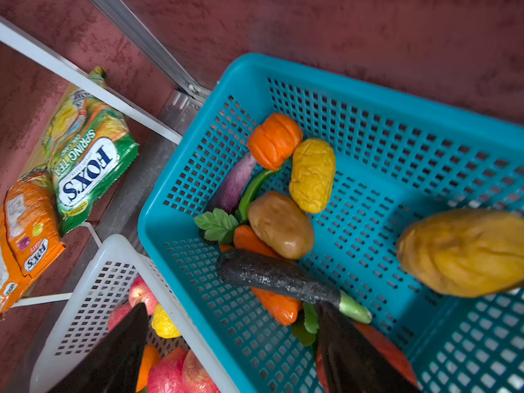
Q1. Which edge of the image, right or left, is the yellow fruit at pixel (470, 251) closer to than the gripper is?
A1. Right.

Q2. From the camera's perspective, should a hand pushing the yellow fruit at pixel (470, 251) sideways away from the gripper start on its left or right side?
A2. Left.

